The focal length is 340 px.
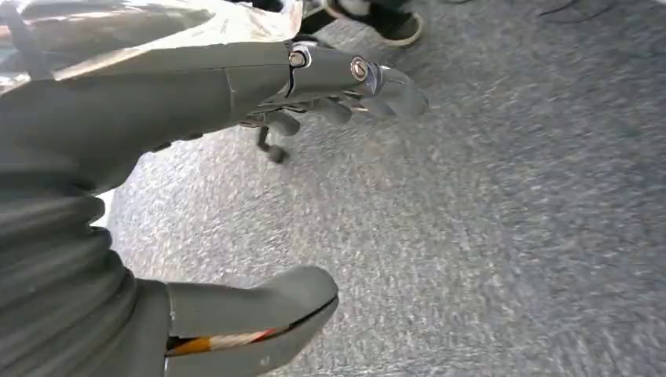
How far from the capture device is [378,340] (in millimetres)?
688

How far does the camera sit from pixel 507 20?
0.79 m

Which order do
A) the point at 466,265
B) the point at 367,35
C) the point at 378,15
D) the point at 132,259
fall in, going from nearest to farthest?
the point at 466,265, the point at 378,15, the point at 367,35, the point at 132,259

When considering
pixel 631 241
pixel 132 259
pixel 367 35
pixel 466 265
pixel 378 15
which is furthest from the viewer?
pixel 132 259

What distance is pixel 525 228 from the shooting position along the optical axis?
0.61m

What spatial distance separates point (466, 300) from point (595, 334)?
0.20 m

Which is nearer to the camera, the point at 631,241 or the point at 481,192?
the point at 631,241

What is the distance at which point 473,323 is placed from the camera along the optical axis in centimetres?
60.6

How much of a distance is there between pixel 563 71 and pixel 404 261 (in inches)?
19.90

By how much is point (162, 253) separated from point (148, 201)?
30.2cm

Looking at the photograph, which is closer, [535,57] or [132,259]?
[535,57]

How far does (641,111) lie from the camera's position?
1.897 feet

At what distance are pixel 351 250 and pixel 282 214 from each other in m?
0.27

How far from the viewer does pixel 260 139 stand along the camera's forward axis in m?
1.06

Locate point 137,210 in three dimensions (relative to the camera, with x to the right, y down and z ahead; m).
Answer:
(-0.853, 0.068, 1.409)

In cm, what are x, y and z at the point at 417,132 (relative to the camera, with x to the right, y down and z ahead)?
(18.3, -14.8, 81.5)

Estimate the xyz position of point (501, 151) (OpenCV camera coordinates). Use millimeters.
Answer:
(326, -86, 687)

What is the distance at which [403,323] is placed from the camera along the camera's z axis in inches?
26.48

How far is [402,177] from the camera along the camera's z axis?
792 mm

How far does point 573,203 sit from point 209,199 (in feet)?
3.42

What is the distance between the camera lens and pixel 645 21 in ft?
2.06

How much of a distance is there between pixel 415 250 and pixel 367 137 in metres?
0.33

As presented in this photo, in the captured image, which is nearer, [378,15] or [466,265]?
[466,265]
